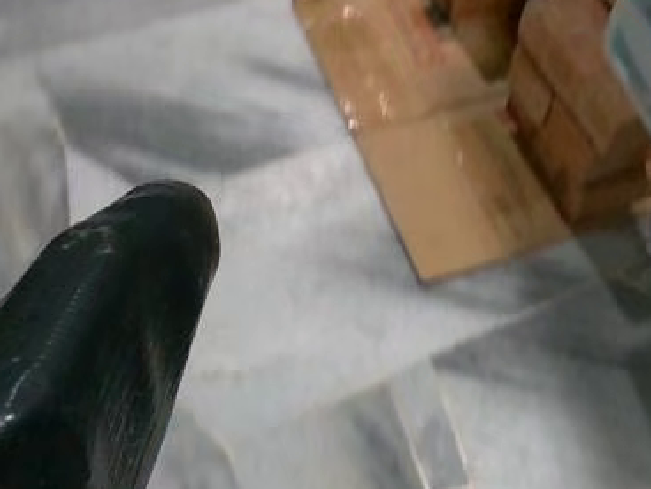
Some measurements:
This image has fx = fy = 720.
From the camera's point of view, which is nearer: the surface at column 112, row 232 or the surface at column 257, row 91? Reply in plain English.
That would be the surface at column 112, row 232.

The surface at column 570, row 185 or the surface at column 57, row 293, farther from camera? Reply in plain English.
It's the surface at column 570, row 185.

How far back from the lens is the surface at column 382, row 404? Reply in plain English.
The camera is 78.0 cm from the surface at column 382, row 404.

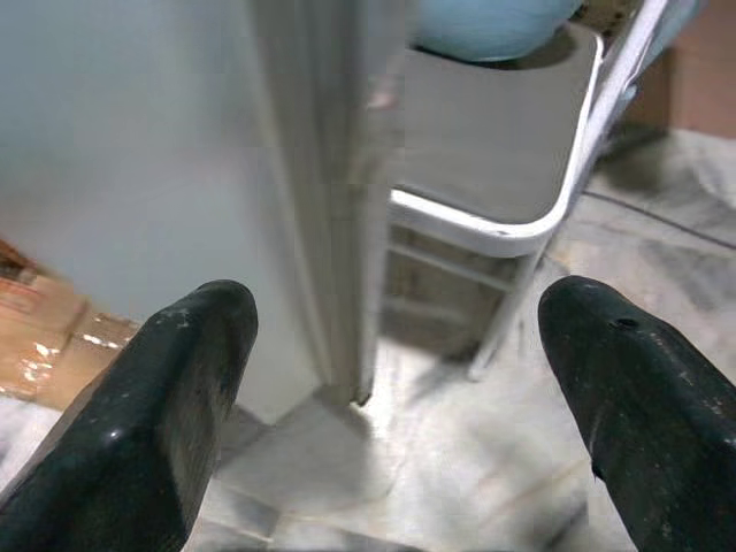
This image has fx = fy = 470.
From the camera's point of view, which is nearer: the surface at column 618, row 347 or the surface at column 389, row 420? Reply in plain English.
That would be the surface at column 618, row 347.

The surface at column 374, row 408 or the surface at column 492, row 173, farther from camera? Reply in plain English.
It's the surface at column 374, row 408.

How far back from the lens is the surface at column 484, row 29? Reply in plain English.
The camera is 51.2 cm from the surface at column 484, row 29.

